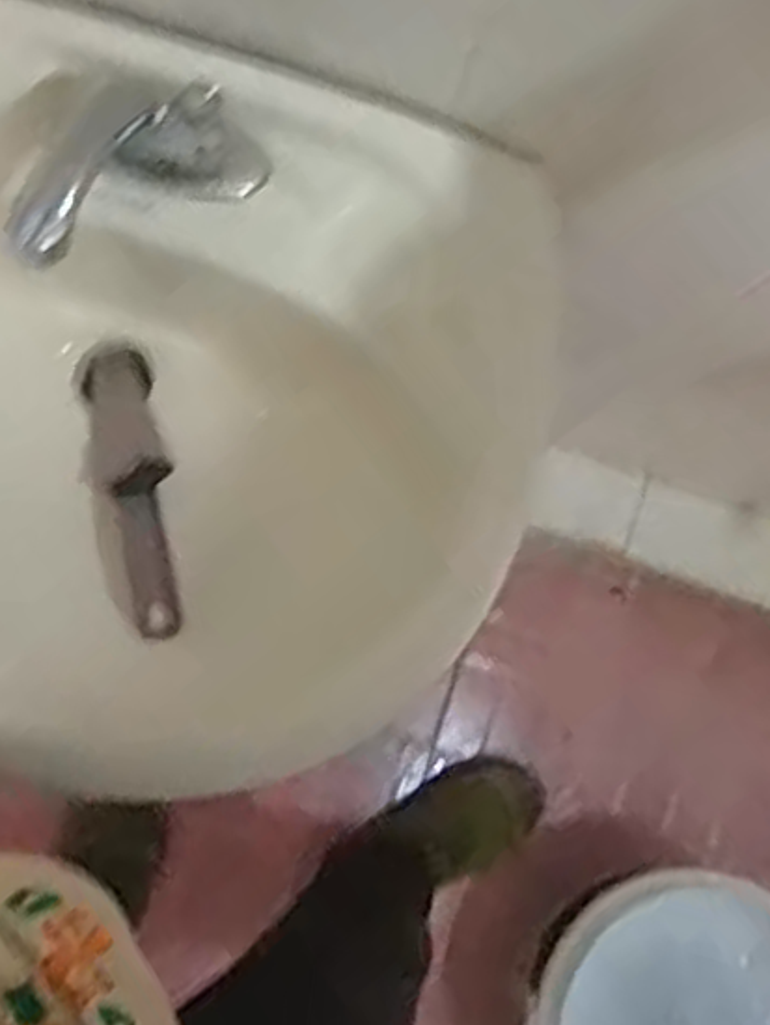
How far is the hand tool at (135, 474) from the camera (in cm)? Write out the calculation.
Edges: (115, 343), (146, 639)
Real size across the view ≈ 17.6 cm
Size in the image = √((146 − 115)² + (639 − 343)²) = 298 px
Focal length ≈ 1210 px
Distance = focal length × real size ÷ size in the image = 1210 × 17.6 ÷ 298 = 71.5 cm
